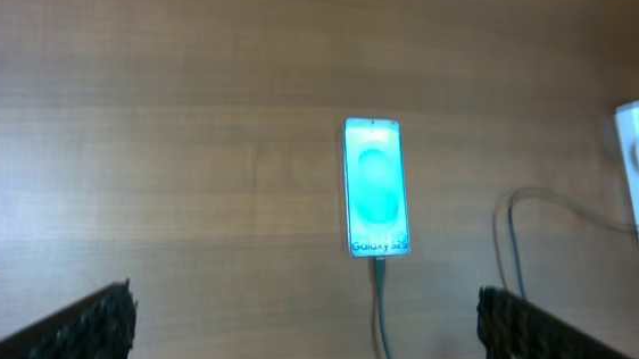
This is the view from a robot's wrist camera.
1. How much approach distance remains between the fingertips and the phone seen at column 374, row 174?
29.9 centimeters
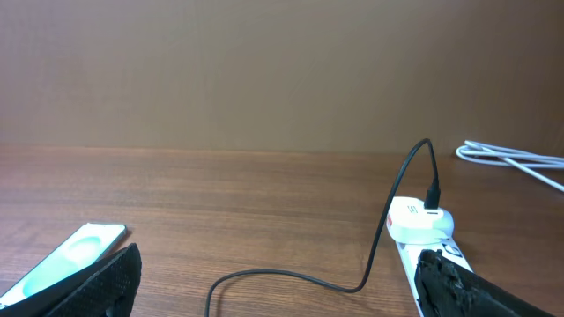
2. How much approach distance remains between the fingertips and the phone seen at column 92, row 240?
21.8 centimeters
